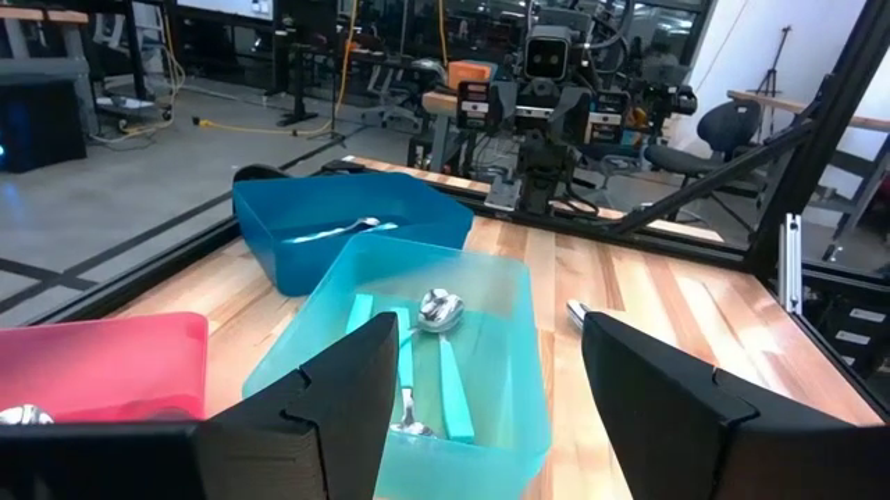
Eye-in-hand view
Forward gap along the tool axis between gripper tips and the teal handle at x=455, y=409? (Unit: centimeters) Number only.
18.7

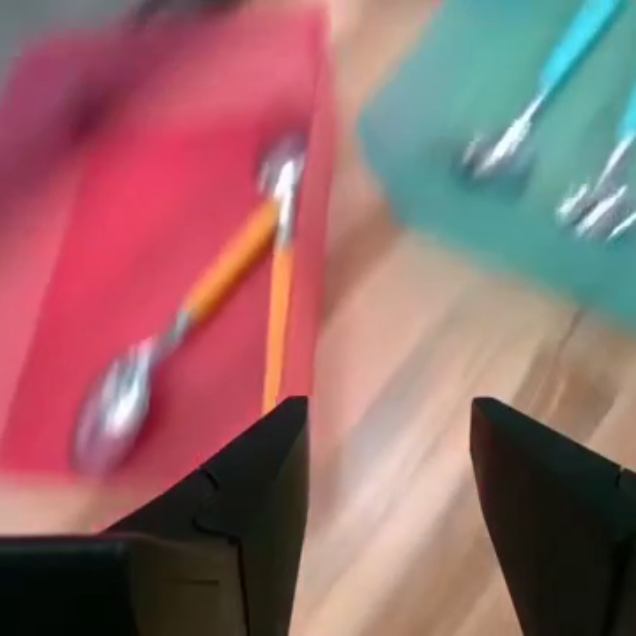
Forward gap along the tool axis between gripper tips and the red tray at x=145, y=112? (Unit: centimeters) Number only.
30.2

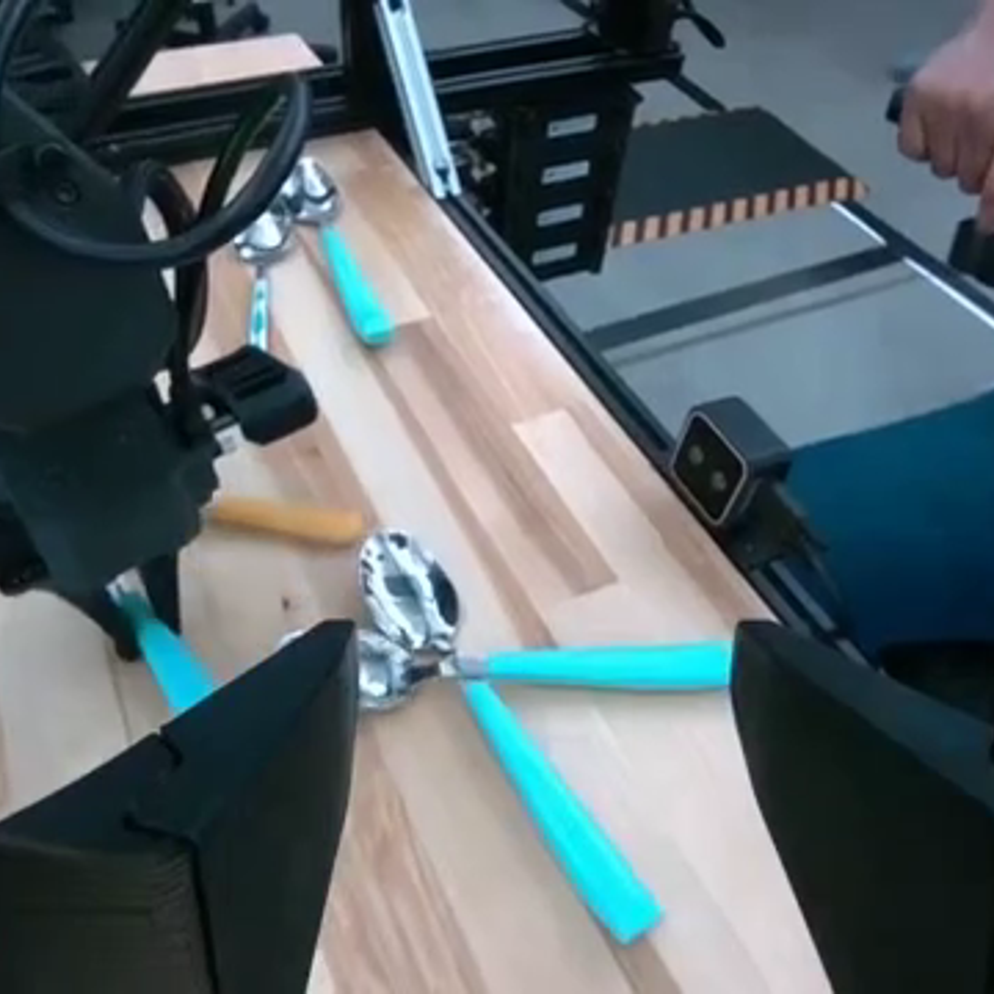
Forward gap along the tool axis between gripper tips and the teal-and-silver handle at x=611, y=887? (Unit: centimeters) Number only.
15.1

